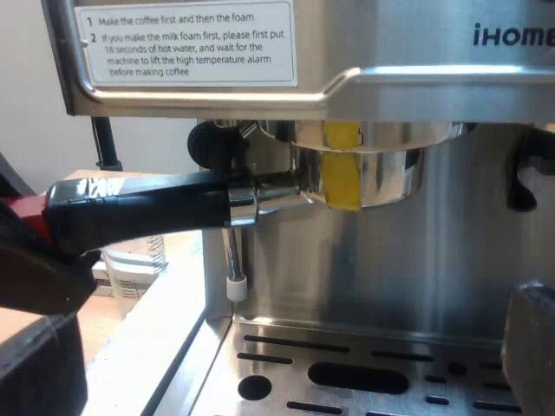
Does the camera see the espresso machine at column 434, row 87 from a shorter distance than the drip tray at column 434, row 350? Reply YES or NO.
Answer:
YES
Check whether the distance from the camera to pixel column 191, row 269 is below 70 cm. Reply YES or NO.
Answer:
YES
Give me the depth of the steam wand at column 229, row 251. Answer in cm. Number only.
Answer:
32.1
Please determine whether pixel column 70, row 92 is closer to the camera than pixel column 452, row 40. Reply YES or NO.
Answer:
NO
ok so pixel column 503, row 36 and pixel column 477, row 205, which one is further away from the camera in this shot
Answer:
pixel column 477, row 205
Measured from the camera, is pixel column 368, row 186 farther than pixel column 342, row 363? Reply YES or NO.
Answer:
NO
